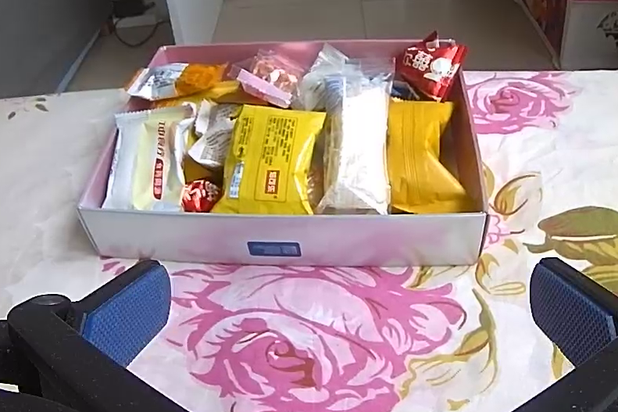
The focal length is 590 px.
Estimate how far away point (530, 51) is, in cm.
114.0
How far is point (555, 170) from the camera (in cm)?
40.8
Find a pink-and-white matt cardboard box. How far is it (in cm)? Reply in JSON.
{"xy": [391, 241], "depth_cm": 33.4}
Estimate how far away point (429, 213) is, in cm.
35.2
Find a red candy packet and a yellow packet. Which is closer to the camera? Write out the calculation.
Red candy packet: pixel (426, 66), depth ~ 43.2 cm
Yellow packet: pixel (270, 153), depth ~ 34.7 cm
Comparison: 34.7 < 43.2
Closer to the camera: yellow packet
